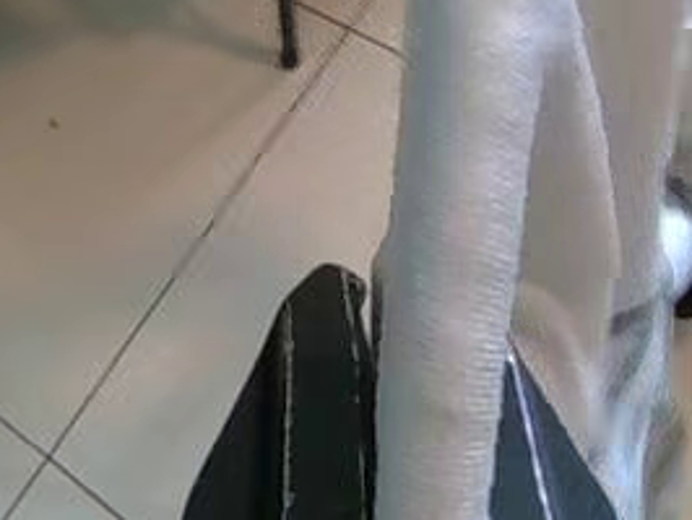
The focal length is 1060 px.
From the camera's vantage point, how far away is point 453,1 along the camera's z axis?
0.069 meters

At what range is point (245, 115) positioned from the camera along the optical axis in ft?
3.720

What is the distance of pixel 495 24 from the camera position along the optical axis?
0.068 m

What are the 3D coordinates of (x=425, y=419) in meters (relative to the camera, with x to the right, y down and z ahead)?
(0.005, 0.010, 0.069)

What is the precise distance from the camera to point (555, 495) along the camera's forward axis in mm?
76

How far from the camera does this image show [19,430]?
111.3cm

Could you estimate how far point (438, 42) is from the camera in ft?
0.226

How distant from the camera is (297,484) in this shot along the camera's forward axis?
74mm

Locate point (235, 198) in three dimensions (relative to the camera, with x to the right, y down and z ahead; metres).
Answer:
(-0.118, -0.067, 1.114)

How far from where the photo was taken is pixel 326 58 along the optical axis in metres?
1.127

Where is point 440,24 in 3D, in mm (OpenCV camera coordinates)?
(6, -16, 69)

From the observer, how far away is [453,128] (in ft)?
0.225
